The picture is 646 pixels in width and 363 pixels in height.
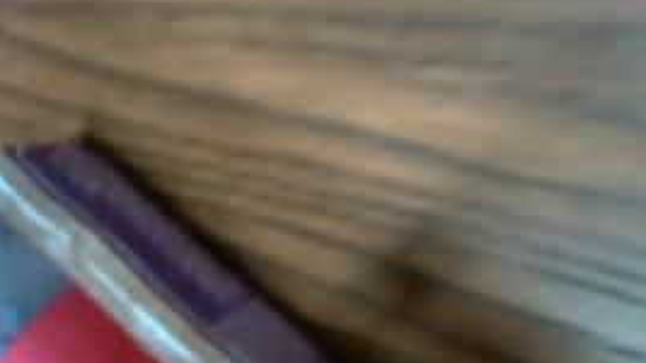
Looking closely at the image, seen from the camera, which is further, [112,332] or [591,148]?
[112,332]

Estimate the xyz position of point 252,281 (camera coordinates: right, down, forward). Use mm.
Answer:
(-13, 20, 155)

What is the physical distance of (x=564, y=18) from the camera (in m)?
0.099

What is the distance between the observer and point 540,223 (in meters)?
0.112

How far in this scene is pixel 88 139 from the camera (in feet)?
0.552

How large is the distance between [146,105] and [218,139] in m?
0.018

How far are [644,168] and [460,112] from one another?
0.027m

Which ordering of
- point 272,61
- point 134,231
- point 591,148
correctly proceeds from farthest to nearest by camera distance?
point 134,231, point 272,61, point 591,148

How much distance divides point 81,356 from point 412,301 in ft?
0.186

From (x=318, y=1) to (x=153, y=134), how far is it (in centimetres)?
5.0

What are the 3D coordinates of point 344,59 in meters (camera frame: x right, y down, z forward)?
(0.004, -0.018, 0.122)

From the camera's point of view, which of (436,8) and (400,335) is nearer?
(436,8)

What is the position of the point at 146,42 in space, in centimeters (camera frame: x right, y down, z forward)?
(-3.1, -2.5, 14.6)

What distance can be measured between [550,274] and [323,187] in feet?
0.136

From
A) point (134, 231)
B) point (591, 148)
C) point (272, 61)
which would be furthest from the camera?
point (134, 231)

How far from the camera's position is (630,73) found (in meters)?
0.096

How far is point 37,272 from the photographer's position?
0.141 metres

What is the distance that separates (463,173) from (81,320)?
0.070m

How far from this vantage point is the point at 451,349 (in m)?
0.131

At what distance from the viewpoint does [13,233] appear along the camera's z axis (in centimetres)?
14.4

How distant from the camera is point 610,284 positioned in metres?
0.108

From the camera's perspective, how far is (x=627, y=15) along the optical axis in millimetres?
94

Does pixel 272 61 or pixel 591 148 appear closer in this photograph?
pixel 591 148
